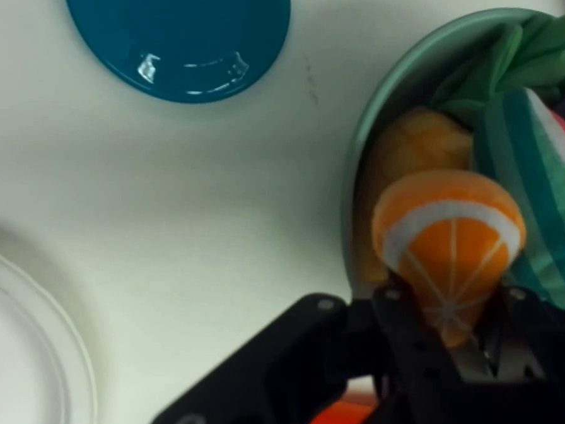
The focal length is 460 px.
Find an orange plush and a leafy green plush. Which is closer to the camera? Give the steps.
Orange plush: at (448, 235), depth: about 13.1 cm
Leafy green plush: at (543, 61), depth: about 19.2 cm
Comparison: 13.1 < 19.2
Answer: orange plush
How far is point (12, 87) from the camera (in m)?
0.201
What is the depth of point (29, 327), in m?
0.210
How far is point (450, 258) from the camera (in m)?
0.130
